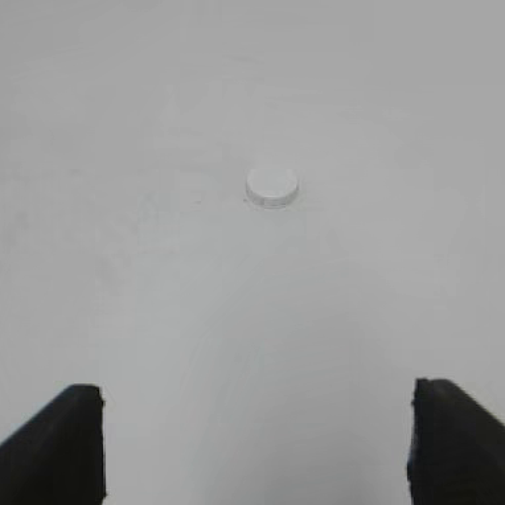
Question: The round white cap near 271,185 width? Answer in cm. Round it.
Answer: Side to side, the width of the round white cap near 271,185 is about 4 centimetres.

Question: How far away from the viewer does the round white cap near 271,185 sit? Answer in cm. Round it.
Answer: The round white cap near 271,185 appears at a camera distance of 46 centimetres.

